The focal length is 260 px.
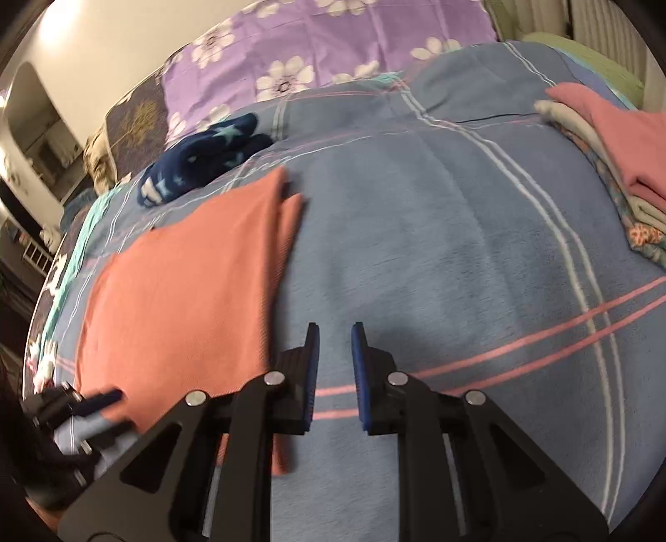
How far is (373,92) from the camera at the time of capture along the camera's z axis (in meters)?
0.540

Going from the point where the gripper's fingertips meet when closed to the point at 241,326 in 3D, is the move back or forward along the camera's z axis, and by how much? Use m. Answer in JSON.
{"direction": "forward", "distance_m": 0.043}

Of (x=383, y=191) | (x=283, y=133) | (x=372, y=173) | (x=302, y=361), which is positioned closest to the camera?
(x=302, y=361)

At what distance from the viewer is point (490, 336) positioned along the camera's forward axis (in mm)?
112

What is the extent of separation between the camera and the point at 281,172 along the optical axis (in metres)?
0.255

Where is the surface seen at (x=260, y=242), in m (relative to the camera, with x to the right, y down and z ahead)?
(-0.060, -0.018, 0.204)

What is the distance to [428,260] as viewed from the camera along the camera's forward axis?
14.9 cm

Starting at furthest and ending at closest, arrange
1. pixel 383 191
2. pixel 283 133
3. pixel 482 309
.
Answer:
1. pixel 283 133
2. pixel 383 191
3. pixel 482 309

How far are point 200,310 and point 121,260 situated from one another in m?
0.286

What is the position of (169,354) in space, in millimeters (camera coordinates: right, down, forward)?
(-144, 79, 180)

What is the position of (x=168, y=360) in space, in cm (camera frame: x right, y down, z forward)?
(-14.4, 8.4, 17.7)

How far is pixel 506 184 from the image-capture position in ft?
0.506

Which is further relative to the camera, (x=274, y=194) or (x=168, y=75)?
(x=168, y=75)

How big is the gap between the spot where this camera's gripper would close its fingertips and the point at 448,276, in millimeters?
72

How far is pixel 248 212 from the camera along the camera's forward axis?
239 mm

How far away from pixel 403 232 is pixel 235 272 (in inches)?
5.33

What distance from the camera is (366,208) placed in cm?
19.8

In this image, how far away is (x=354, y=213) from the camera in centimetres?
20.0

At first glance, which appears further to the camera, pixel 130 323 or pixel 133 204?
pixel 133 204

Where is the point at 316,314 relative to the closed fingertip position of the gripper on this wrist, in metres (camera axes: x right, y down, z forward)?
(-0.013, -0.004, 0.033)

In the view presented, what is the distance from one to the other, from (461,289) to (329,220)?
118mm

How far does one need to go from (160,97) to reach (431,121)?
48.88 inches

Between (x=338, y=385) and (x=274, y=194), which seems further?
(x=274, y=194)

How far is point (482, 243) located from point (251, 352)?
0.163m

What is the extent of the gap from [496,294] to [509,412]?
6.5cm

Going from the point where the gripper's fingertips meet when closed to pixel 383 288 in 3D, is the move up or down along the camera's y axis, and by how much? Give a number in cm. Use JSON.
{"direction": "up", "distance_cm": 2.2}

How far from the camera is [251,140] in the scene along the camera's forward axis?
0.444 m
